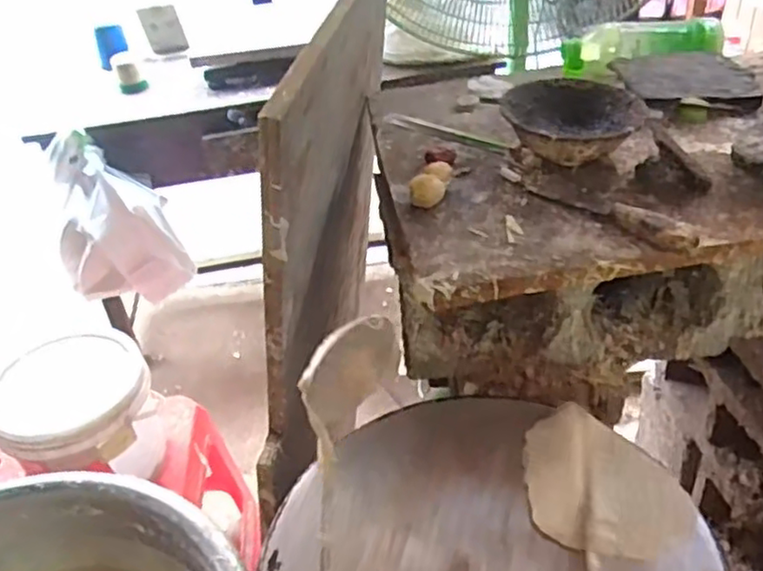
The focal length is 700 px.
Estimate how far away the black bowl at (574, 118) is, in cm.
74.7
